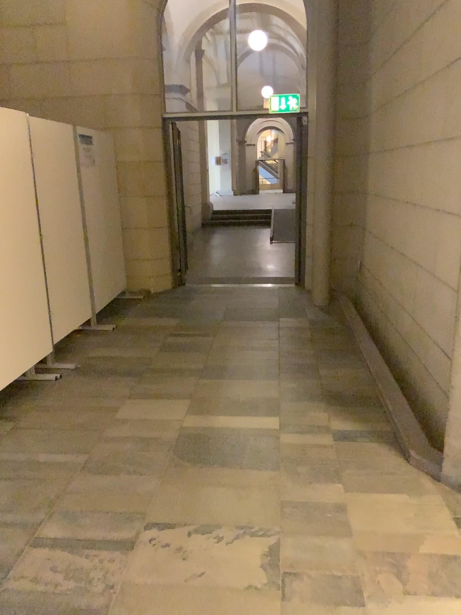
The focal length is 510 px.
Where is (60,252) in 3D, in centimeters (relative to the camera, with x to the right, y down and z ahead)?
(-142, -41, 427)

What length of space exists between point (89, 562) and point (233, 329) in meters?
3.03

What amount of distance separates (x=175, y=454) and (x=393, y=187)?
2.77 m

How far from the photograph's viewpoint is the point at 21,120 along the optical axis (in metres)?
3.48

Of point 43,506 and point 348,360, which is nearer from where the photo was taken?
point 43,506

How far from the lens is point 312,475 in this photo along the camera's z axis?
256 cm

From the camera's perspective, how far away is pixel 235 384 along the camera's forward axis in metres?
3.69

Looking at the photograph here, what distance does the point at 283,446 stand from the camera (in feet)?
9.32

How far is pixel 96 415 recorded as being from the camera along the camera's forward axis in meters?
3.25

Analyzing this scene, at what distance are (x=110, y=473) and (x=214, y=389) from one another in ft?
3.77

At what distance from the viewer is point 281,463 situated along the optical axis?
2.68 metres

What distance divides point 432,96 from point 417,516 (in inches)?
95.7

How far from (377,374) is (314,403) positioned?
66 cm

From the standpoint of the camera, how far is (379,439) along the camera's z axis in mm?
2891

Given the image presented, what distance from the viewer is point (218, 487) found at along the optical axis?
2.48 metres

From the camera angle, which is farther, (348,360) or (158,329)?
(158,329)

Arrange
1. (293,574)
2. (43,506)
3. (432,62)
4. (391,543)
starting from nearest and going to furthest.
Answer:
(293,574) → (391,543) → (43,506) → (432,62)

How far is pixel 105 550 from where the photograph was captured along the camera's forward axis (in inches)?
82.0

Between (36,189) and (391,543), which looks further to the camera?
(36,189)

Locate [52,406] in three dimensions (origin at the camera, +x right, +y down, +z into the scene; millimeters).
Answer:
(-1172, 698, 3387)

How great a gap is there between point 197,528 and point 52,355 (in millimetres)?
2494

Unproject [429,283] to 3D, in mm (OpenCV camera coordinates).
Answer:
(1265, -109, 3225)

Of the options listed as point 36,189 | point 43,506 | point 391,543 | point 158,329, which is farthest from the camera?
point 158,329
